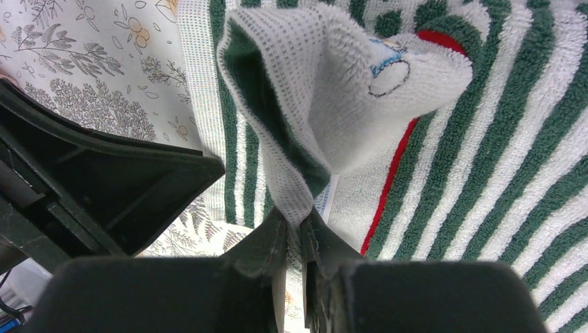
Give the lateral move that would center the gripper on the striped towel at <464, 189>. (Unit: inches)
3.3 right
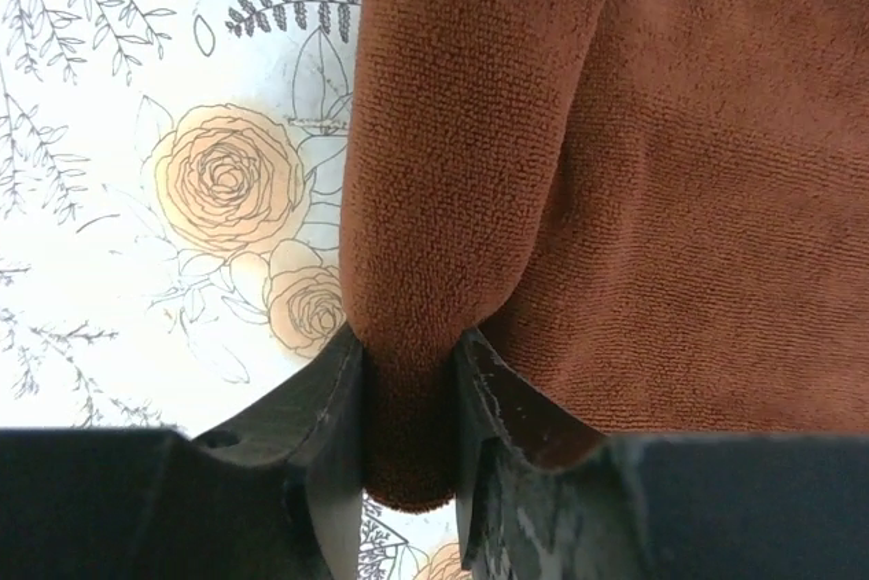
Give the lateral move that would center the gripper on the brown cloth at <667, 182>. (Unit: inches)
2.5 right
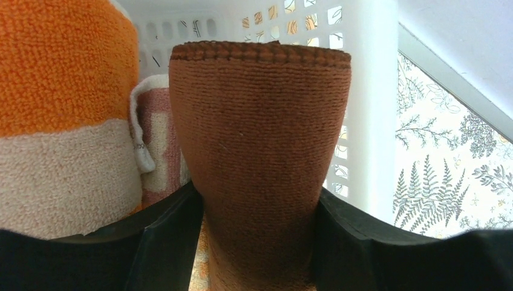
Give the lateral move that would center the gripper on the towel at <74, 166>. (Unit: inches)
2.5 left
